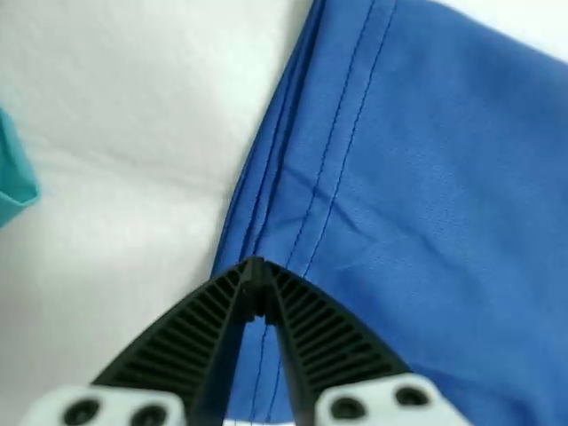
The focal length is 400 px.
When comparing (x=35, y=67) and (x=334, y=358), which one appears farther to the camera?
(x=35, y=67)

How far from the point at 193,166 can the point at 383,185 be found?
0.067m

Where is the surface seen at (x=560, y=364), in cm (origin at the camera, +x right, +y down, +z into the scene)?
(11.1, 6.0, 16.0)

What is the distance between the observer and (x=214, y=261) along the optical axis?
0.149m

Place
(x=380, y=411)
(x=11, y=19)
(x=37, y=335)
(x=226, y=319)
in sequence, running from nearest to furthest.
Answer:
(x=380, y=411), (x=226, y=319), (x=11, y=19), (x=37, y=335)

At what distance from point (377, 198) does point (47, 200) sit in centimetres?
11.7

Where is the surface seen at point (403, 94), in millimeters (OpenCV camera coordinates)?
(40, -40, 134)

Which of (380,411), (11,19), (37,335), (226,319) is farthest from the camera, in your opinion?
(37,335)

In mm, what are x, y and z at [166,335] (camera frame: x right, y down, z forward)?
(-27, 28, 93)

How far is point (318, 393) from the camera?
0.078 m

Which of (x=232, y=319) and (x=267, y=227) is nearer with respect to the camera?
(x=232, y=319)

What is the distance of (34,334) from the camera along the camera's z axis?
0.157 meters

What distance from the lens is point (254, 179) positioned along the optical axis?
14.0 centimetres

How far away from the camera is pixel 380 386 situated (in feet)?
0.252

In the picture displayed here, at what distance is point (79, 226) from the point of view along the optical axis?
0.145m

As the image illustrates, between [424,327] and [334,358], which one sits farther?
[424,327]

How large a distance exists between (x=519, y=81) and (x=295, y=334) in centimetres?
11.1

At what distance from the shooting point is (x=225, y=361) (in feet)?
0.324

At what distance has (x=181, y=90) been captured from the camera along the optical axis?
0.132 m

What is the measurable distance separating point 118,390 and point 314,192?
88 mm

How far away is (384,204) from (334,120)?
0.116 ft

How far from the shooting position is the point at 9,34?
12.6cm

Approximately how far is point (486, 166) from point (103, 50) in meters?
0.134
